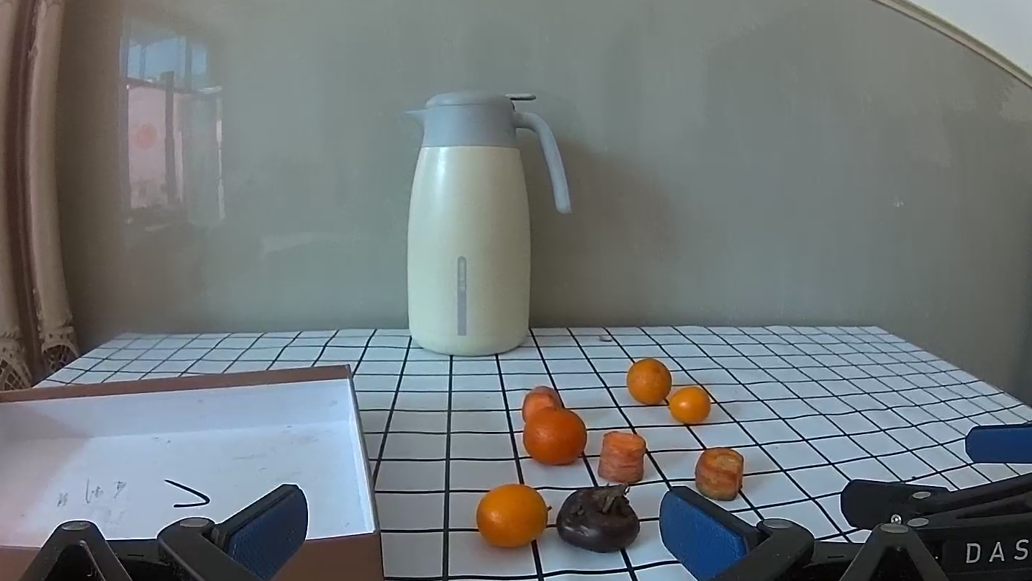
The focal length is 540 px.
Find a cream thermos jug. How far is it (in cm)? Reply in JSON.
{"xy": [468, 241], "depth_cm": 52.9}
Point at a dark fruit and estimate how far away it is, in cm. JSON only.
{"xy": [595, 518], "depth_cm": 27.1}
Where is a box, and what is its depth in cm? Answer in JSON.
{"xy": [47, 456], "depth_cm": 31.9}
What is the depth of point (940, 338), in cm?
73.6
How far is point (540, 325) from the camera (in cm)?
69.6
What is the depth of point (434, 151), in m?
0.524
